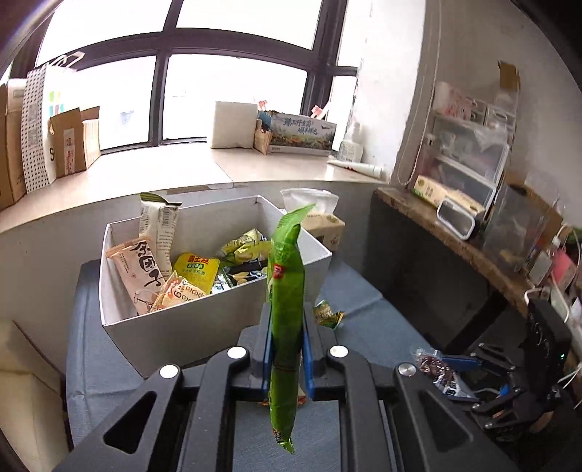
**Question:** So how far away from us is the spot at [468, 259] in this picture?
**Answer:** 43.3 centimeters

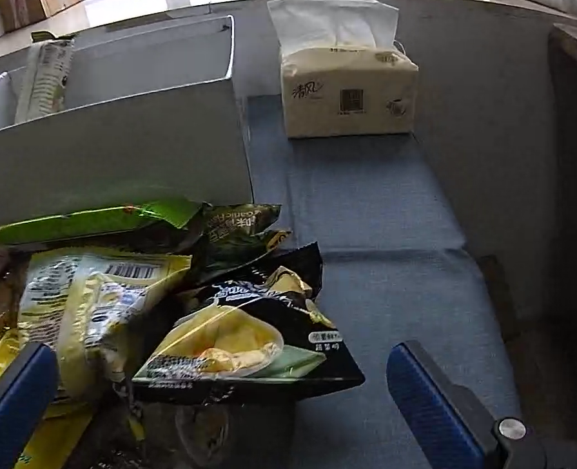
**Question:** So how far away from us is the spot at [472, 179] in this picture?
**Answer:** 58.5 centimeters

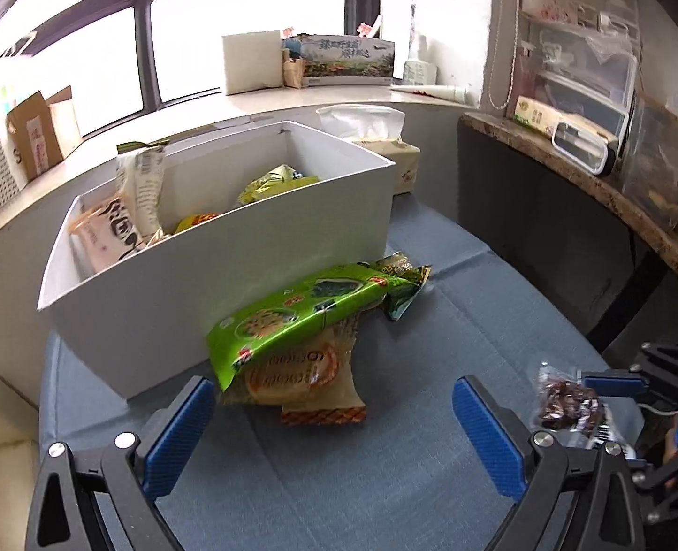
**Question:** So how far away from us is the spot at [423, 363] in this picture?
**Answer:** 22.2 centimeters

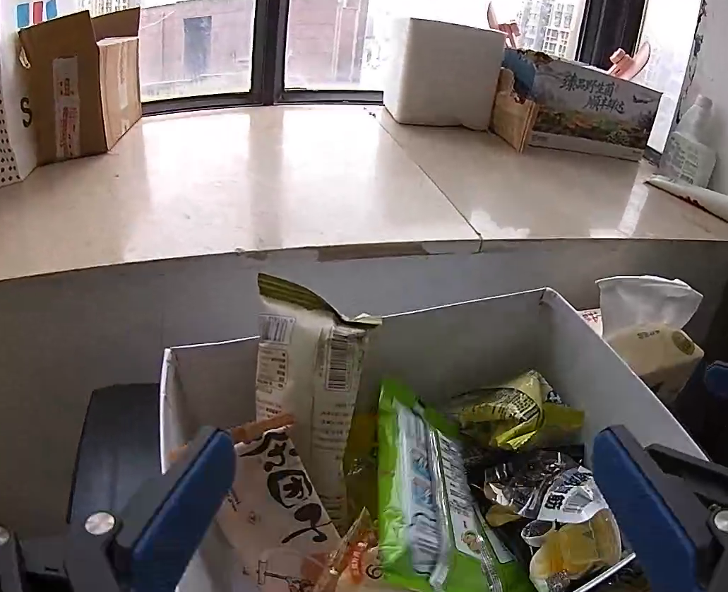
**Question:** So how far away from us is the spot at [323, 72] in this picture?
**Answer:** 77.6 centimeters

